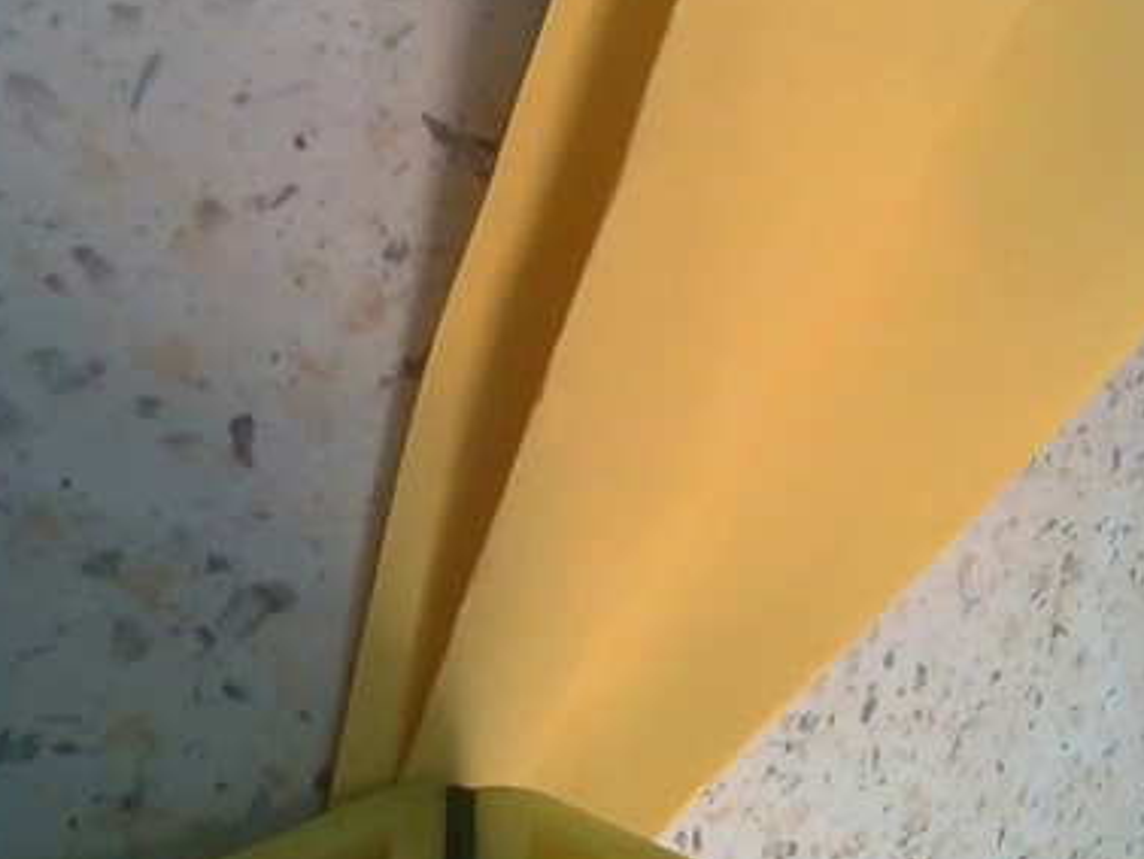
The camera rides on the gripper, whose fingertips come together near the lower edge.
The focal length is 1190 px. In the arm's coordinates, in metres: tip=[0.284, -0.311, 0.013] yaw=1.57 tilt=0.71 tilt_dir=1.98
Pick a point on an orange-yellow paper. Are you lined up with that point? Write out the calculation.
Orange-yellow paper: pixel (842, 213)
Spot straight below the gripper: (436, 832)
Error right in the image ≈ 0.045 m
Error up in the image ≈ 0.048 m
Image right, in the arm's axes = (cos(yaw), sin(yaw)) = (cos(1.57), sin(1.57)) = (0.001, 1.000)
Image up, in the arm's axes = (-sin(yaw), cos(yaw)) = (-1.000, 0.001)
Move = error right · image right + error up · image up = 0.045 · (0.001, 1.000) + 0.048 · (-1.000, 0.001) = (-0.048, 0.045) m
Target = tip + move = (0.284, -0.311) + (-0.048, 0.045) = (0.236, -0.266) m
Length of the move = √((-0.048)² + 0.045²) = 0.066 m
Lined up (within 0.02 m)? 0.066 ≥ 0.02, so no
